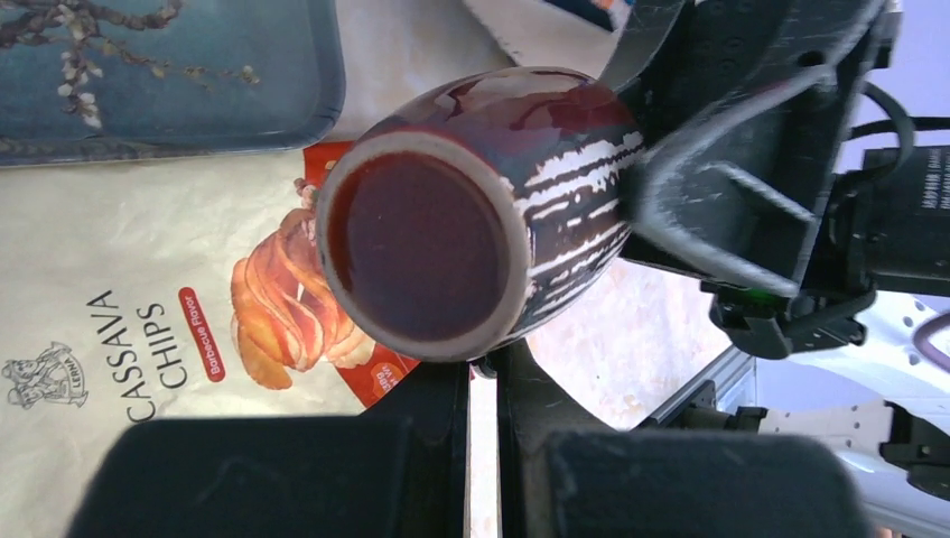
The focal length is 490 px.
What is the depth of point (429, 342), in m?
0.098
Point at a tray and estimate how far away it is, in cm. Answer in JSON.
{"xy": [143, 79], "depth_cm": 24.4}
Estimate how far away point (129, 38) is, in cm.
23.8
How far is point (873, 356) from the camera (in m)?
0.280
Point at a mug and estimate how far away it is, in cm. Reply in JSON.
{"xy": [473, 230], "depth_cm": 8.9}
